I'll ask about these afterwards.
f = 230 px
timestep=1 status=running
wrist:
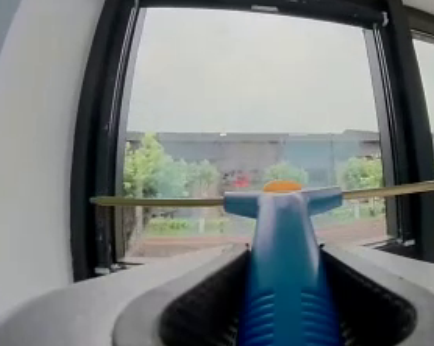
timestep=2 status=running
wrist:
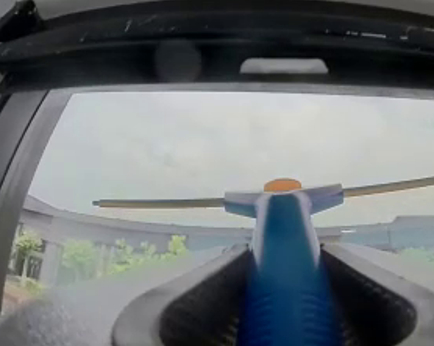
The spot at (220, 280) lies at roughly 3.3 inches from the camera.
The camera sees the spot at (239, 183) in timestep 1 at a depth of 25.8 inches.
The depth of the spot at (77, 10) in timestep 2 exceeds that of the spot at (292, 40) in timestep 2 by 5.8 inches.
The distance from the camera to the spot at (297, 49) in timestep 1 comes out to 25.7 inches.
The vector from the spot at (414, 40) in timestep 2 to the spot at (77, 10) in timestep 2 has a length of 18.8 inches.
